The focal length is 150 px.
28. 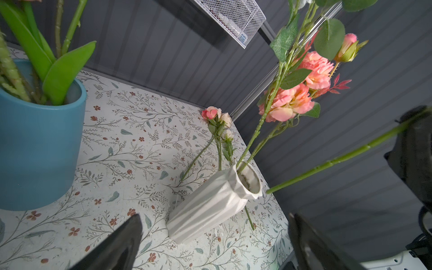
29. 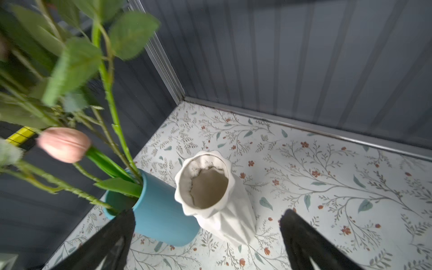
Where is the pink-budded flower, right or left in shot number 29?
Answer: left
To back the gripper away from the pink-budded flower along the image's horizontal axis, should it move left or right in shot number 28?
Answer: left
